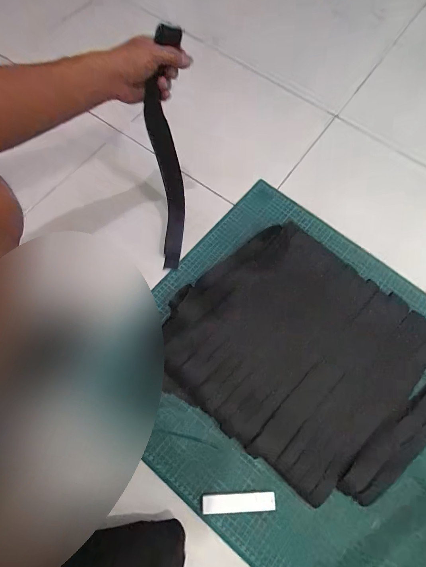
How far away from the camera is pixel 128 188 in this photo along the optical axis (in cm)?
68.8

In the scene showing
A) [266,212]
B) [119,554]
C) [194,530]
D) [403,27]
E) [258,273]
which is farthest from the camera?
[403,27]

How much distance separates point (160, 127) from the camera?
0.502m

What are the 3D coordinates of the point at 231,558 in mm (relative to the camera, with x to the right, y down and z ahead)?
(29, 435, 465)

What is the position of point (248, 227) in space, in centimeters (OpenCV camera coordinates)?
(7.8, -12.3, 66.8)

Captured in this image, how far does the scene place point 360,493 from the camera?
49.0 centimetres

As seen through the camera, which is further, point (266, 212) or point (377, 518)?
point (266, 212)

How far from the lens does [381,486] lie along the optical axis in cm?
49.6

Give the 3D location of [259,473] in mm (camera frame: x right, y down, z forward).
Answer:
(79, 323, 502)

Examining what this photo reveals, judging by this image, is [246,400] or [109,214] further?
[109,214]

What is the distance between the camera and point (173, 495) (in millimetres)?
488

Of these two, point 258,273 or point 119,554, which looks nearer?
point 119,554

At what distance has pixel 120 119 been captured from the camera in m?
0.723

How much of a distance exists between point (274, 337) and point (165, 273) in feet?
0.842

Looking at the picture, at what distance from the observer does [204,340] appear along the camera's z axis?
0.577 metres

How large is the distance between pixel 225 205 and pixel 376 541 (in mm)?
669

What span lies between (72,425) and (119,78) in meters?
0.538

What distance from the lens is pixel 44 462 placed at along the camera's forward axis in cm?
45.8

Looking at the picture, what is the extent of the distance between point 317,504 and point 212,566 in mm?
192

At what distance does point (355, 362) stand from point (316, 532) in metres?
0.285

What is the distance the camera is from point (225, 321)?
0.586 m

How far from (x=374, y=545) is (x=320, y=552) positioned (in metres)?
0.087

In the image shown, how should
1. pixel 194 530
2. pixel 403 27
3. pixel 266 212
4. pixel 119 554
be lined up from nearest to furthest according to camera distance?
pixel 119 554 → pixel 194 530 → pixel 266 212 → pixel 403 27
